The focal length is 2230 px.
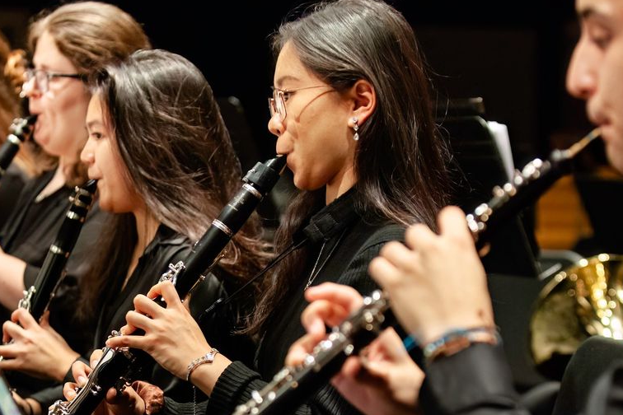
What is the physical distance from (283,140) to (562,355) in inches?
102

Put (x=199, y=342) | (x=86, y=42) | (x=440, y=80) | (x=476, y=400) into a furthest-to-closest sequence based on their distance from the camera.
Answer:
(x=86, y=42), (x=440, y=80), (x=199, y=342), (x=476, y=400)

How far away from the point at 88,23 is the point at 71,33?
2.2 inches

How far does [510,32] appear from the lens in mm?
12177

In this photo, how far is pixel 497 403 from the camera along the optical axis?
7.43 feet

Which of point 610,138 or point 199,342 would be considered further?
point 199,342

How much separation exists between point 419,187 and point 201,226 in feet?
3.02

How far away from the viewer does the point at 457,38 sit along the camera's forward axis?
475 inches

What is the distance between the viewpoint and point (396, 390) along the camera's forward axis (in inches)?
101

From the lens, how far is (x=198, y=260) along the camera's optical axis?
13.1 ft

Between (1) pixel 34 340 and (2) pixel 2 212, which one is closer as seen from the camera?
(1) pixel 34 340

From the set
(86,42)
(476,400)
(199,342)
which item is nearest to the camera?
(476,400)

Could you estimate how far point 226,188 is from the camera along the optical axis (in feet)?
16.0

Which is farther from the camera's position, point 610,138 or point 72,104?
point 72,104

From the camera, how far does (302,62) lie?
3.92 meters

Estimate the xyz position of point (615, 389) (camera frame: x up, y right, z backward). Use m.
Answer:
(-0.17, 0.29, -2.14)

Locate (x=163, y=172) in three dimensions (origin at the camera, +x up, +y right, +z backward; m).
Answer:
(0.07, -0.31, -4.73)

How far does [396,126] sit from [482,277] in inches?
57.7

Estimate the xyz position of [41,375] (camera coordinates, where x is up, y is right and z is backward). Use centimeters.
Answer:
(-36, -58, -480)

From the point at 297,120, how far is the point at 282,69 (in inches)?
5.2

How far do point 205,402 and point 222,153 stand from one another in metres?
0.84

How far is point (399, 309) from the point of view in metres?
2.38

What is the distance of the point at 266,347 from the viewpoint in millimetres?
3940
